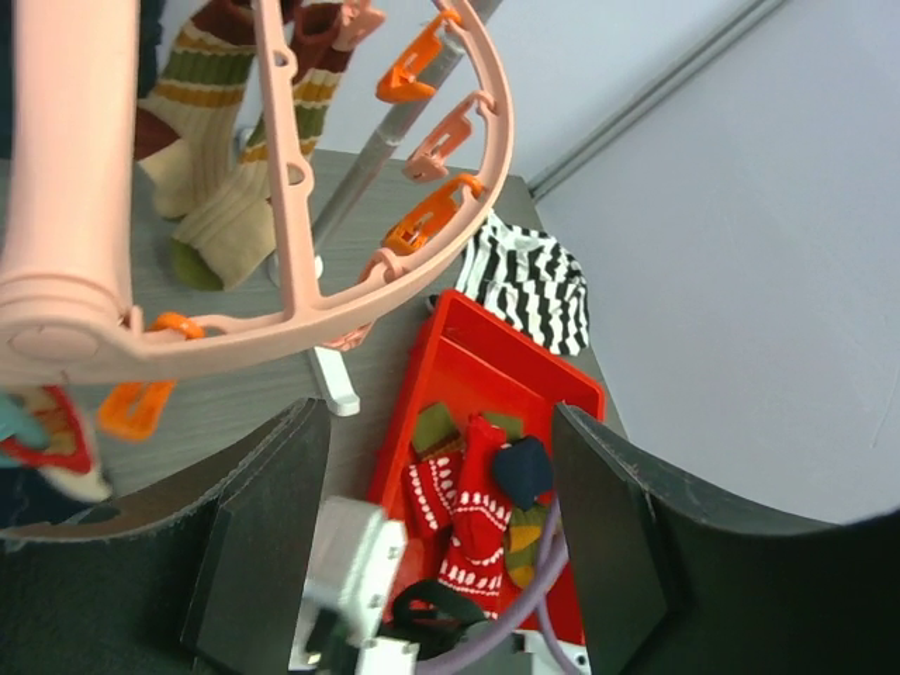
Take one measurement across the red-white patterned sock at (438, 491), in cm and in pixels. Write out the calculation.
Actual span ≈ 7.4 cm
Endpoints: (430, 460), (448, 525)
Apparent span = √((448 − 430)² + (525 − 460)²) = 67 px
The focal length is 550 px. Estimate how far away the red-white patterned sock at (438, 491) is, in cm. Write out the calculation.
Distance = focal length × actual span ÷ apparent span = 550 × 7.4 ÷ 67 = 60.7 cm
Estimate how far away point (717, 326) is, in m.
0.839
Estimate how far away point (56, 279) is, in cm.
13.5
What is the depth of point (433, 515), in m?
0.613
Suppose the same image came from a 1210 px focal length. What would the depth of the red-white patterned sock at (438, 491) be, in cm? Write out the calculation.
Distance = focal length × actual span ÷ apparent span = 1210 × 7.4 ÷ 67 = 133.6 cm
